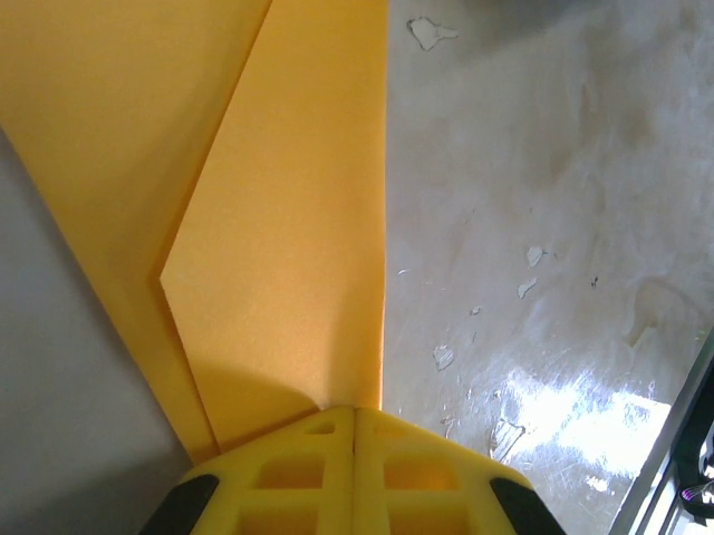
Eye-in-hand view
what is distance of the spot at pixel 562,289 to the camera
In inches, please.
5.8 inches
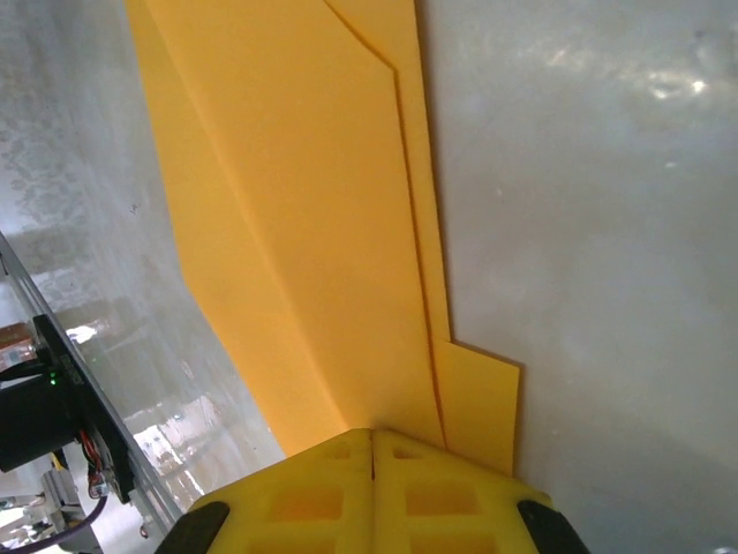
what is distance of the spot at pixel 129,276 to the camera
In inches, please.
7.4 inches
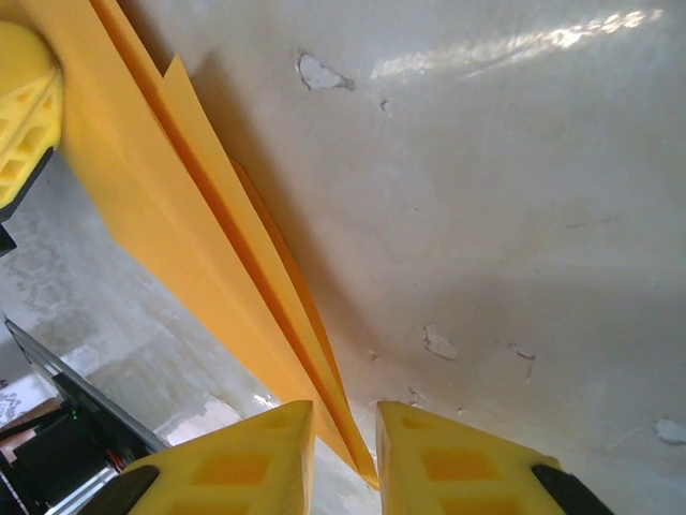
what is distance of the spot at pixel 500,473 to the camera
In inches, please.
2.5 inches
